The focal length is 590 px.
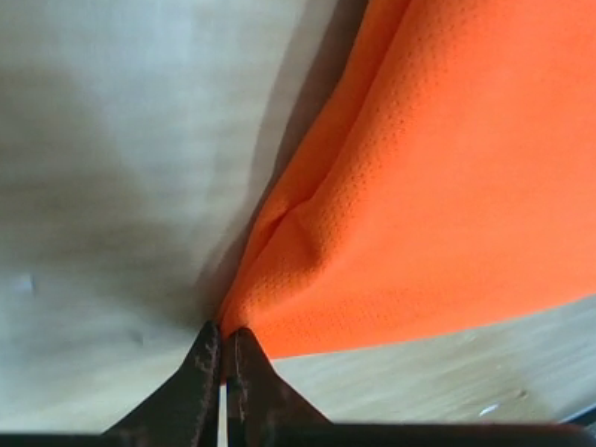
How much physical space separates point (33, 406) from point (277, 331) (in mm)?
64

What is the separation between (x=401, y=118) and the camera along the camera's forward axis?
12.2cm

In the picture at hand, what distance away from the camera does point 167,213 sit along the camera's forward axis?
0.386 ft

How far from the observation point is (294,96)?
11.7cm

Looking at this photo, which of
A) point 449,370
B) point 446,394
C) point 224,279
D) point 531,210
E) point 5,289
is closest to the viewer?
point 5,289

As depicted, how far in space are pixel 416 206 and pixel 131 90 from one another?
0.080m

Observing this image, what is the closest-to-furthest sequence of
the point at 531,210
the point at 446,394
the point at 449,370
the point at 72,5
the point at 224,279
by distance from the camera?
the point at 72,5 < the point at 224,279 < the point at 531,210 < the point at 449,370 < the point at 446,394

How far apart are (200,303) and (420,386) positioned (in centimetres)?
15.6

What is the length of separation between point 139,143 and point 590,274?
0.202 meters

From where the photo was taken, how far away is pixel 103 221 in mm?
110

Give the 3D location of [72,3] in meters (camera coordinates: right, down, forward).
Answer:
(-0.032, -0.031, 0.083)

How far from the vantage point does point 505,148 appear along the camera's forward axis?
15.4 cm

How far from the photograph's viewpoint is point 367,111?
121 millimetres

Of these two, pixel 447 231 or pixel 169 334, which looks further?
pixel 447 231

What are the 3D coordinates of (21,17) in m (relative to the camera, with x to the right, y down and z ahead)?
(-0.039, -0.029, 0.080)

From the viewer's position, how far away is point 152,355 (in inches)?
5.68

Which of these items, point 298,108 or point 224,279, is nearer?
point 298,108

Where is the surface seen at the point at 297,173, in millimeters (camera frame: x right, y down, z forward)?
(0, -11, 128)

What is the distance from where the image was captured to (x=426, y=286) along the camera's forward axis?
0.181 m

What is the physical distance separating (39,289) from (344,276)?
0.075 meters

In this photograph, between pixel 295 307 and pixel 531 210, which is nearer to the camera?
pixel 295 307

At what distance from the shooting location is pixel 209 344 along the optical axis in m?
0.122

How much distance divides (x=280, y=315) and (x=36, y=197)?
7.1 centimetres
